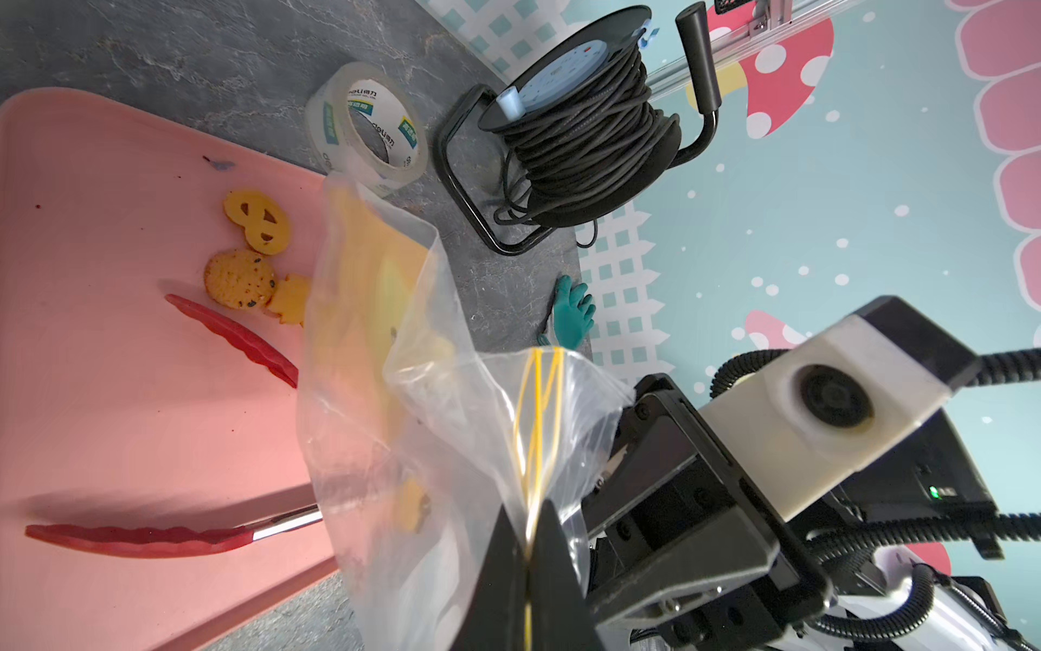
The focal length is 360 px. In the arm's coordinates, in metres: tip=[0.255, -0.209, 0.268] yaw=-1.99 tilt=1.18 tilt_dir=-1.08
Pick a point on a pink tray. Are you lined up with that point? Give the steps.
Pink tray: pixel (149, 426)
Spot straight below the gripper: (188, 485)
Error right in the image ≈ -0.026 m
Error up in the image ≈ 0.031 m
Image right, in the arm's axes = (cos(yaw), sin(yaw)) = (cos(-1.99), sin(-1.99)) = (-0.407, -0.913)
Image up, in the arm's axes = (-sin(yaw), cos(yaw)) = (0.913, -0.407)
Move = error right × image right + error up × image up = -0.026 × (-0.407, -0.913) + 0.031 × (0.913, -0.407) = (0.039, 0.011) m
New position = tip + move = (0.255, -0.209) + (0.039, 0.011) = (0.294, -0.198) m
Length of the move = √(0.039² + 0.011²) = 0.041 m
Lined up (within 0.02 m)? 0.041 ≥ 0.02, so no
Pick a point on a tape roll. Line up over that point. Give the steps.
Tape roll: pixel (355, 82)
Spot straight below the gripper: (188, 485)
Error right in the image ≈ 0.025 m
Error up in the image ≈ 0.310 m
Image right, in the arm's axes = (cos(yaw), sin(yaw)) = (cos(-1.99), sin(-1.99)) = (-0.407, -0.913)
Image up, in the arm's axes = (-sin(yaw), cos(yaw)) = (0.913, -0.407)
Move = error right × image right + error up × image up = 0.025 × (-0.407, -0.913) + 0.310 × (0.913, -0.407) = (0.273, -0.149) m
New position = tip + move = (0.255, -0.209) + (0.273, -0.149) = (0.528, -0.358) m
Length of the move = √(0.273² + (-0.149)²) = 0.311 m
Lined up before moving (within 0.02 m)? 0.311 ≥ 0.02, so no
